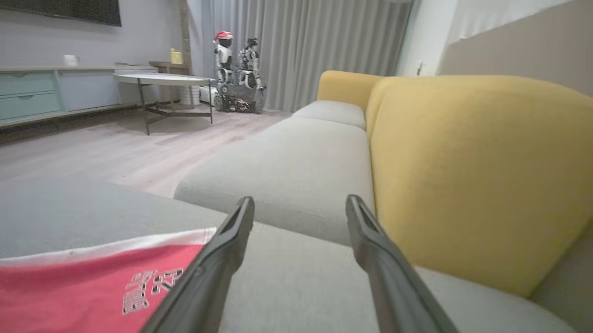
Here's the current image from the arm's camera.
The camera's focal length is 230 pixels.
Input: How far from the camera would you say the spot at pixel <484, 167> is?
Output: 0.36 m
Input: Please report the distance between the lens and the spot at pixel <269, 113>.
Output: 3.45 m
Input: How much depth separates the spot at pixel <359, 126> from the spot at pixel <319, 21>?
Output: 1.53 m
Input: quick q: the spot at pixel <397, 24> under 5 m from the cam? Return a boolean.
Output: true
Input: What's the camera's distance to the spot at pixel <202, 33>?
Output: 3.40 m
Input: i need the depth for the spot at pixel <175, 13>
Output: 2.89 m
